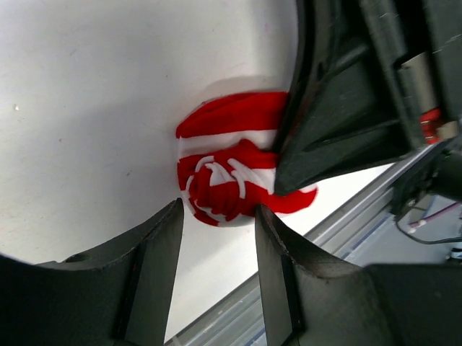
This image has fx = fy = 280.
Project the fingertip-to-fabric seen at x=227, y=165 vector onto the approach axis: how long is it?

2.2 centimeters.

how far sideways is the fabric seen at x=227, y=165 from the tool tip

0.4 centimeters right.

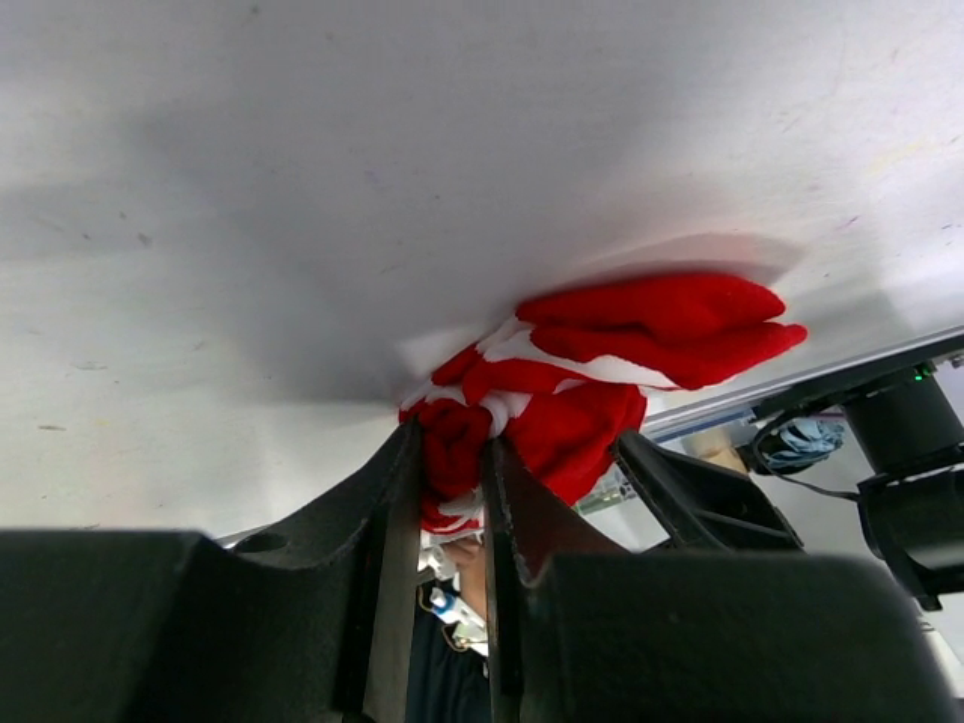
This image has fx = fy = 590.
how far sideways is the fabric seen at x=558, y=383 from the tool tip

2.4 centimeters right.

